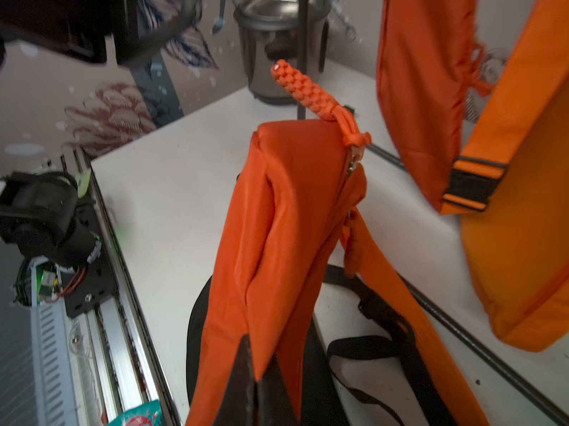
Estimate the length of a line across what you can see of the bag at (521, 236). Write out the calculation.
Physical span ≈ 26.9 cm
Edge pixels: (521, 36), (521, 348)
Apparent span = 348 − 36 = 312 px
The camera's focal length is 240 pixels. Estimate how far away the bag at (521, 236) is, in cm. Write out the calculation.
Depth = focal length × physical span ÷ apparent span = 240 × 26.9 ÷ 312 = 20.7 cm
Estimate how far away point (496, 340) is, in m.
0.28
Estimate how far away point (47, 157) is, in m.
0.57
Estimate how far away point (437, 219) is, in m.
0.38
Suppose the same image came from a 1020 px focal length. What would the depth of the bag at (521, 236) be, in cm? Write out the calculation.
Depth = focal length × physical span ÷ apparent span = 1020 × 26.9 ÷ 312 = 87.9 cm
